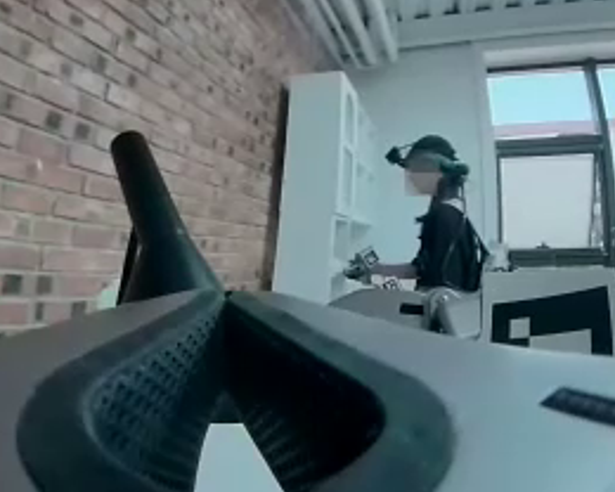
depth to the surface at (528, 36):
2.34 meters
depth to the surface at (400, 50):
2.62 meters
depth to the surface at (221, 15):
1.09 meters
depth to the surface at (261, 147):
1.49 meters
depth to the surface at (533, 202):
2.68 meters
